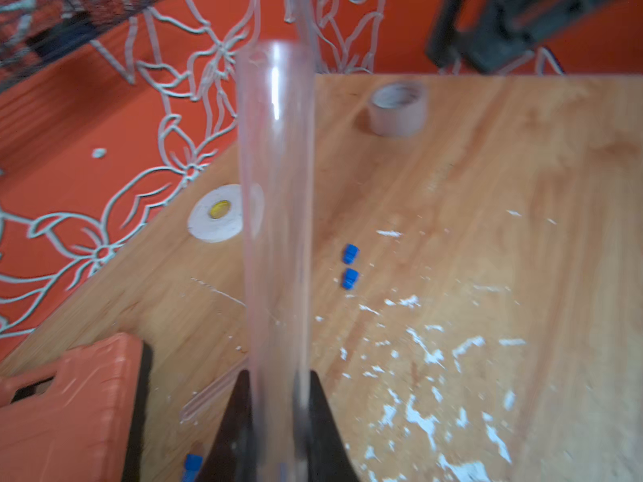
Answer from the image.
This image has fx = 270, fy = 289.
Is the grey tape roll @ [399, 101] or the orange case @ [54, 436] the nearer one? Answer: orange case
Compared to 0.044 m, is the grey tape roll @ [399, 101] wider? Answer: Yes.
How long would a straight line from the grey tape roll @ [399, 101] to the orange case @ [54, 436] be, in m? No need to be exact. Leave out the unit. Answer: 0.62
